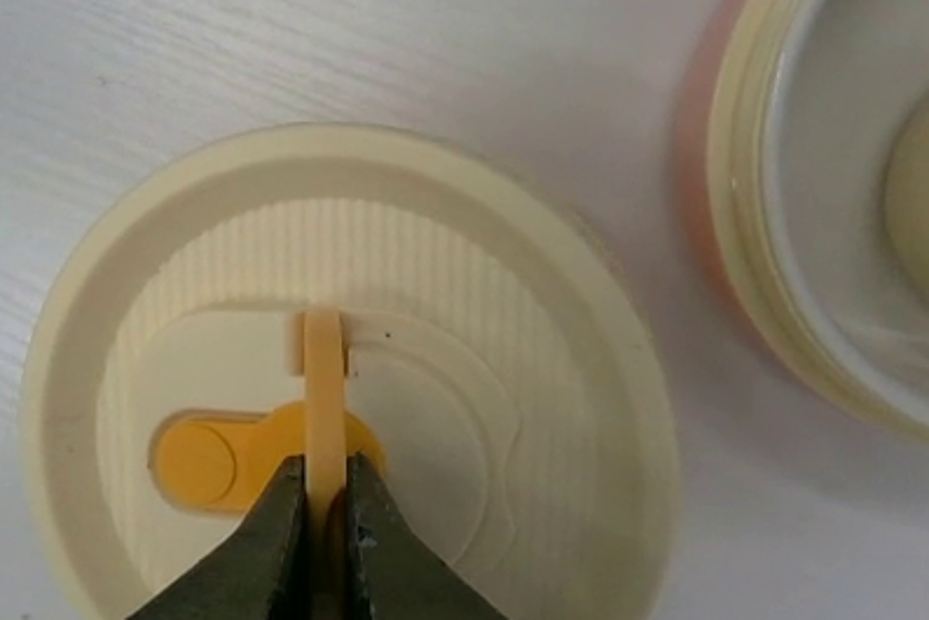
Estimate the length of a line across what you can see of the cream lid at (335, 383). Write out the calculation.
Physical size ≈ 10.8 cm
Endpoints: (26, 364), (668, 405)
Apparent size = √((668 - 26)² + (405 - 364)²) = 643 px
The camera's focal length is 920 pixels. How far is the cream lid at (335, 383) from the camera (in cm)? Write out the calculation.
Distance = focal length · physical size / apparent size = 920 · 10.8 / 643 = 15.5 cm
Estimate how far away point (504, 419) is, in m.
0.15
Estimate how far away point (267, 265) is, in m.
0.15
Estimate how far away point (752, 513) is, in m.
0.22
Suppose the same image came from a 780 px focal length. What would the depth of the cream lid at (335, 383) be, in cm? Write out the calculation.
Distance = focal length · physical size / apparent size = 780 · 10.8 / 643 = 13.1 cm
